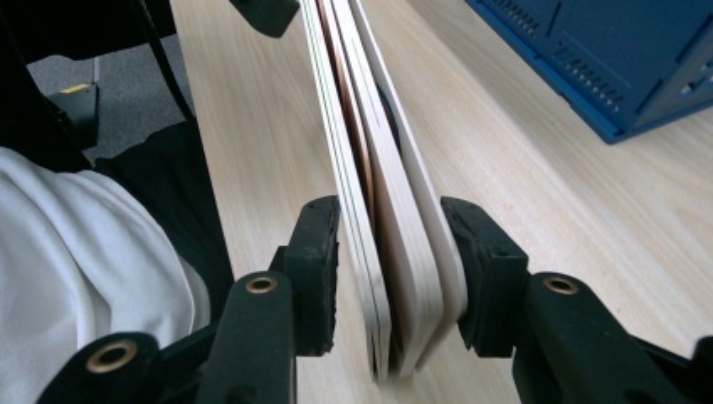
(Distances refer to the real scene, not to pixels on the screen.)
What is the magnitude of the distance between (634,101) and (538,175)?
2.58 inches

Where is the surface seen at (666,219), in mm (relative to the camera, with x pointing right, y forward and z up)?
(170, 198, -10)

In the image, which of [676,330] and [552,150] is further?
[552,150]

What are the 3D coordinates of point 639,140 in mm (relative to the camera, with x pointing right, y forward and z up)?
(177, 226, 38)

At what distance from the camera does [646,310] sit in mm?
176

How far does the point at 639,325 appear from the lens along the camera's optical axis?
17.3cm

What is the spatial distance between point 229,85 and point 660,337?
31.9 centimetres

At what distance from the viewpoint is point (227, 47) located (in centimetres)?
32.4

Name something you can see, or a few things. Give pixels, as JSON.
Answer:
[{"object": "slightly fanned book", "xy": [370, 152]}]

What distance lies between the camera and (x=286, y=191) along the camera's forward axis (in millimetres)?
237

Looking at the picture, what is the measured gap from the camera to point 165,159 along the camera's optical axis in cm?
32.9

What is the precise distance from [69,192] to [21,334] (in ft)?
0.385

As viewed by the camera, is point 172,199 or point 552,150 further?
point 172,199

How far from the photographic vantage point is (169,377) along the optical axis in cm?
6.1

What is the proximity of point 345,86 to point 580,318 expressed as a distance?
3.78 inches

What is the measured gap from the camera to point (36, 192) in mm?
253

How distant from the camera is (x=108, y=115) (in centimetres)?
123.8

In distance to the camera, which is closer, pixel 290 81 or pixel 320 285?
pixel 320 285
